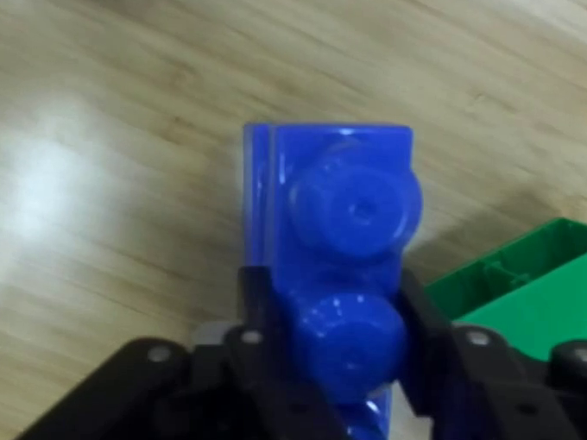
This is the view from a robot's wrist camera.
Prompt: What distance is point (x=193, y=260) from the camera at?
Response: 20.4 cm.

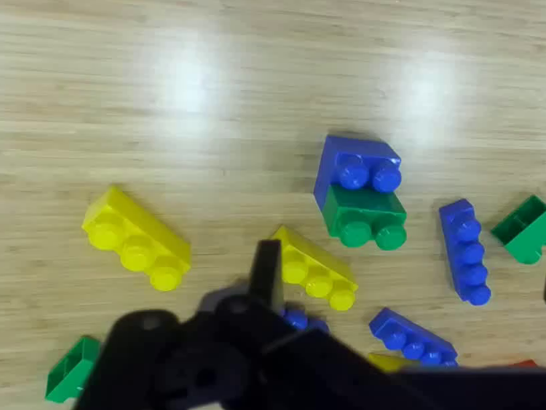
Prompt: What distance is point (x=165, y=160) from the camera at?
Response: 45.0 cm.

